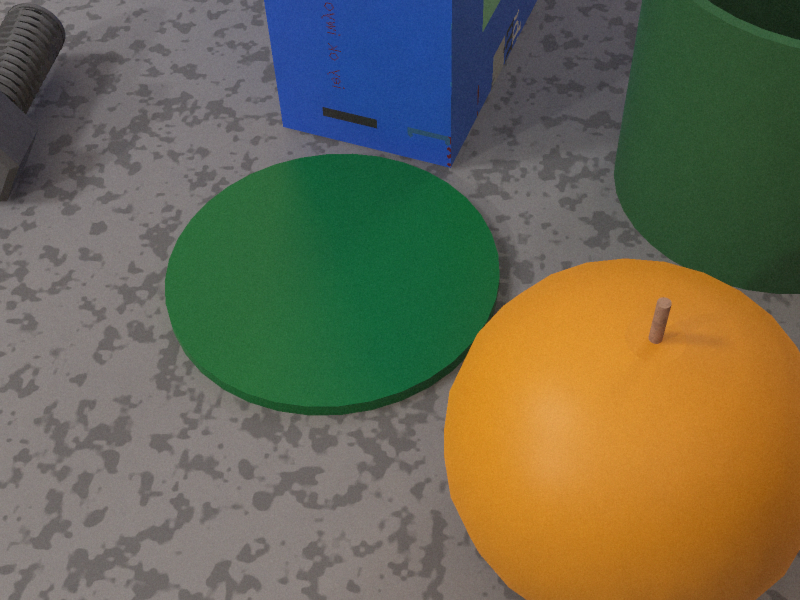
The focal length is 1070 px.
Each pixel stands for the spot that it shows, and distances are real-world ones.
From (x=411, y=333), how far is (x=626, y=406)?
10.1 centimetres

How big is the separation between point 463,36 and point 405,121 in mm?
32

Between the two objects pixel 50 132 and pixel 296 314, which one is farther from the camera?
pixel 50 132

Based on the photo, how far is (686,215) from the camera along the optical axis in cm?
28.4

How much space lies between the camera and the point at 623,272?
0.686 feet

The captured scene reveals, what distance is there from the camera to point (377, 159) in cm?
32.3

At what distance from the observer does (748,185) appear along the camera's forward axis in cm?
26.5

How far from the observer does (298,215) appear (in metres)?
0.309

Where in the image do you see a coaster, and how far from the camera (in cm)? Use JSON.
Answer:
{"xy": [332, 284], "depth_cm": 29.2}

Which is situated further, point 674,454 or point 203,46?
point 203,46

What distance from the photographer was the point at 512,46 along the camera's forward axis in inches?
14.18

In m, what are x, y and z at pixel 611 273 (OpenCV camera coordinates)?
(0.041, -0.005, 0.209)

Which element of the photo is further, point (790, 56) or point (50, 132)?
point (50, 132)

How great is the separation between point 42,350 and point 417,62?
129 mm

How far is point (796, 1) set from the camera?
1.028ft

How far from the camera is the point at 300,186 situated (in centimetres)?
31.7

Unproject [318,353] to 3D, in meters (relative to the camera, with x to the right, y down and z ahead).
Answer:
(-0.021, 0.014, 0.277)

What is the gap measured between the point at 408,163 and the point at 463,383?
5.11 inches
